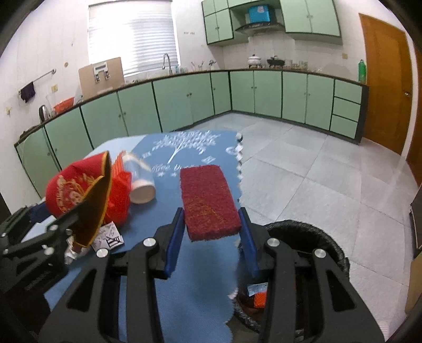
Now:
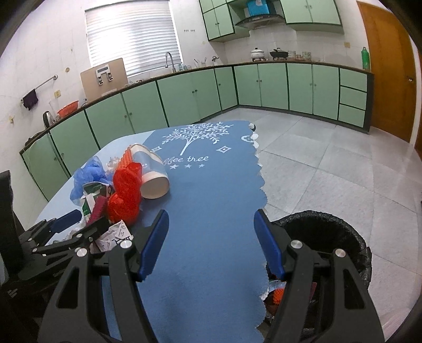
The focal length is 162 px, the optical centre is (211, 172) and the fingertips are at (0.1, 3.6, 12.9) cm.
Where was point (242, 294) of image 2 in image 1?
[213, 292]
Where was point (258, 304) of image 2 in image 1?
[227, 303]
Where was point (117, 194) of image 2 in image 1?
[109, 199]
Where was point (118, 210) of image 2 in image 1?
[109, 213]
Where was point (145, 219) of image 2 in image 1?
[133, 221]
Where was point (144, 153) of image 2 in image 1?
[135, 162]
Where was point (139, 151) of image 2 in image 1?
[130, 160]
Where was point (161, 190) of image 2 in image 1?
[148, 197]
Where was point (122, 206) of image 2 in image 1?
[112, 209]
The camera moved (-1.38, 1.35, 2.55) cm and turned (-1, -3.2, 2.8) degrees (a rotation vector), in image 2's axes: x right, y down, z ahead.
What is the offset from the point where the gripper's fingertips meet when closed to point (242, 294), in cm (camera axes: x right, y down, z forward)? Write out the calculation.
In image 1: (213, 292)
Lens distortion: too large to triangulate
Estimated depth: about 12.3 cm
Right of the camera: about 3.0 cm
Down from the camera: about 11.9 cm
From the fingertips = (right, down, depth) - fingertips = (3.0, 11.9, 12.3) - (0.1, 3.6, 12.9) = (2.9, 8.3, -0.6) cm
Would the fingertips close on that exact spot? no
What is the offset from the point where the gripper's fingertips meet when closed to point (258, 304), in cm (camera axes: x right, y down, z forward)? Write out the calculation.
In image 1: (227, 303)
Lens distortion: too large to triangulate
Estimated depth: about 11.5 cm
Right of the camera: about 4.7 cm
Down from the camera: about 13.1 cm
From the fingertips = (right, down, depth) - fingertips = (4.7, 13.1, 11.5) - (0.1, 3.6, 12.9) = (4.6, 9.5, -1.4) cm
Would the fingertips close on that exact spot? no
